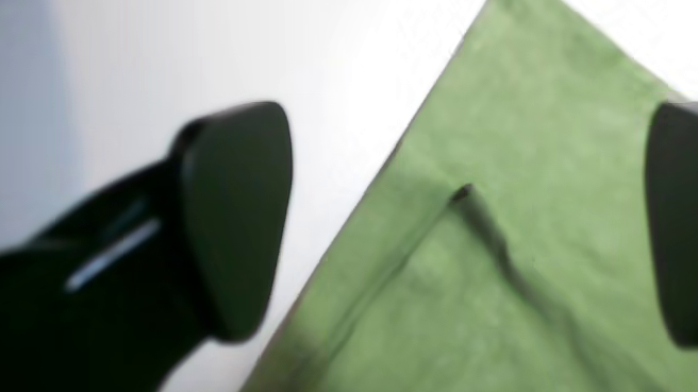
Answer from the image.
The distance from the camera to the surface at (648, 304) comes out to 27.3 cm.
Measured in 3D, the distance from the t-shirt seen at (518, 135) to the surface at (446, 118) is 3.9 cm.
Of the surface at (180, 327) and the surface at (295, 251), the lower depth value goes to the surface at (180, 327).
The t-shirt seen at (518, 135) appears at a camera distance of 28.7 cm.
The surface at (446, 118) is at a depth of 28.4 cm.
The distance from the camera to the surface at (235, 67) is 27.3 cm.
